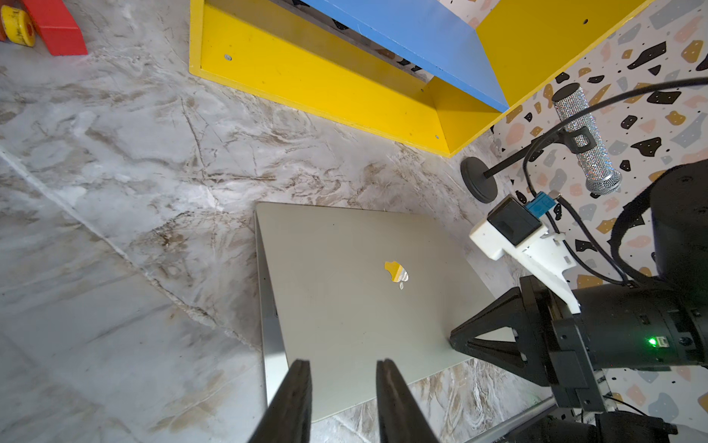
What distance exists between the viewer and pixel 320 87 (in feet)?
1.382

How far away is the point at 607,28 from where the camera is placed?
1.217ft

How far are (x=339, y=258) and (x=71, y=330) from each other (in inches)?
8.60

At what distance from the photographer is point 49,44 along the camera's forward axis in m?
0.236

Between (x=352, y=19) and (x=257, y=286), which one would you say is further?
(x=352, y=19)

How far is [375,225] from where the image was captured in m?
0.343

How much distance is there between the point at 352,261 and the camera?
10.83 inches

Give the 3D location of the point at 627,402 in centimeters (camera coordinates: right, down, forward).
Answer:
(59.1, 36.6, 55.8)

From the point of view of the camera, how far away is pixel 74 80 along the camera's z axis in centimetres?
24.5

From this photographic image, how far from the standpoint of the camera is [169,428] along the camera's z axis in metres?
0.190

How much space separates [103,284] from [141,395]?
8.9cm

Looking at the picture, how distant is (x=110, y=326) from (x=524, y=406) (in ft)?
1.830

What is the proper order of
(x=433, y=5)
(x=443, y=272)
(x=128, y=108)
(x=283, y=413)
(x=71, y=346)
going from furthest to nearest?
(x=433, y=5), (x=443, y=272), (x=128, y=108), (x=71, y=346), (x=283, y=413)

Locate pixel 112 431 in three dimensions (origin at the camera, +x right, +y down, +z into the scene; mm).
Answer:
(-175, 142, 174)

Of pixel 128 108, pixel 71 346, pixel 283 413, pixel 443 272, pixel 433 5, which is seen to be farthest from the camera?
pixel 433 5

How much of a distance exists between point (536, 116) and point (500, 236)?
2.365ft

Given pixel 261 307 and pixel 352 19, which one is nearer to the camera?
pixel 261 307

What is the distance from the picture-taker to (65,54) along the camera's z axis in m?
0.249

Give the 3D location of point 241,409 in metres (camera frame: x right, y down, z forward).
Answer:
(-0.100, 0.155, 0.219)

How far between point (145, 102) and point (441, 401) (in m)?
0.487

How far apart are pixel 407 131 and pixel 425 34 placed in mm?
156

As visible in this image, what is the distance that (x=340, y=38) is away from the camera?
50.5 cm
